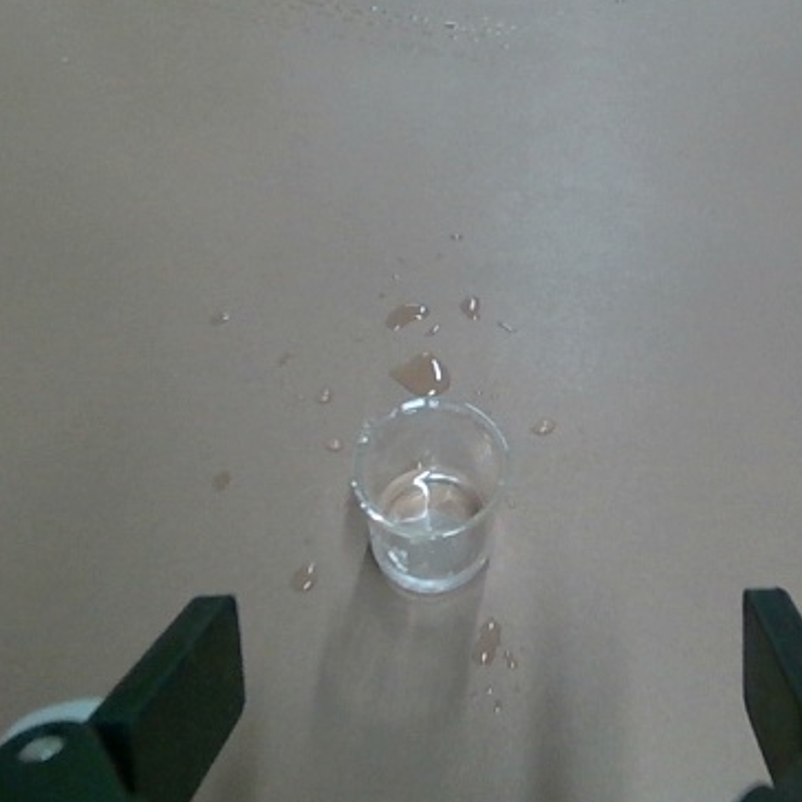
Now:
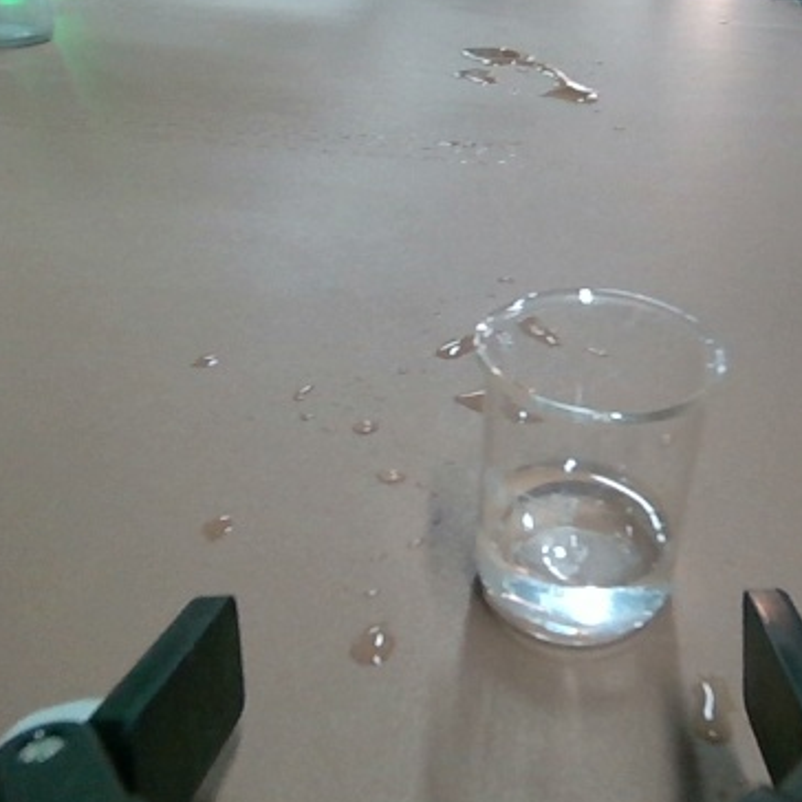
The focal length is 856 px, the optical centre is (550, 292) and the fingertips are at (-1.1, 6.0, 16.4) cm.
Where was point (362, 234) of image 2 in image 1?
[350, 166]
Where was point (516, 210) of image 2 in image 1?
[489, 137]
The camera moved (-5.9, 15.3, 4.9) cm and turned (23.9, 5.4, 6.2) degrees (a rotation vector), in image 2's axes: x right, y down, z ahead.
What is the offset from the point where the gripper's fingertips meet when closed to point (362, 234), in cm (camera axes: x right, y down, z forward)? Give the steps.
Same point in image 1: (350, 166)
Lens distortion: small
Without the rotation = (350, 166) rotated by (-23.9, -5.4, -6.2) degrees = (261, 560)
Disparity in y = 560 − 234 = 326 px
Pixels from centre = 560 − 292 = 268 px
Depth = (focal length × move down − pixels from centre × move ahead) / disparity = (856 × 15.3 − 268 × 4.9) / 326 = (13096.8 − 1313.2) / 326 = 11783.6 / 326 = 36.1 cm
Right of the camera = (x − centre x) × depth / focal length = (362 − 550) × 36.1 / 856 = -7.9 cm
Down from the camera = (y − centre y) × depth / focal length = (234 − 292) × 36.1 / 856 = -2.4 cm
From the fingertips = (right, down, depth) − fingertips = (-7.9, -2.4, 36.1) − (-1.1, 6.0, 16.4) = (-6.8, -8.4, 19.7) cm
If I closed now, would that point be between the fingertips? no
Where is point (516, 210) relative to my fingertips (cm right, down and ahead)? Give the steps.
Same point in image 1: (489, 137)
Lens distortion: small
Without the rotation = (489, 137) rotated by (-23.9, -5.4, -6.2) degrees = (408, 512)
Disparity in y = 512 − 210 = 302 px
Pixels from centre = 512 − 292 = 220 px
Depth = (focal length × move down − pixels from centre × move ahead) / disparity = (856 × 15.3 − 220 × 4.9) / 302 = (13096.8 − 1078) / 302 = 12018.8 / 302 = 39.8 cm
Right of the camera = (x − centre x) × depth / focal length = (516 − 550) × 39.8 / 856 = -1.6 cm
Down from the camera = (y − centre y) × depth / focal length = (210 − 292) × 39.8 / 856 = -3.8 cm
From the fingertips = (right, down, depth) − fingertips = (-1.6, -3.8, 39.8) − (-1.1, 6.0, 16.4) = (-0.5, -9.8, 23.4) cm
If I closed now, would that point be between the fingertips? no
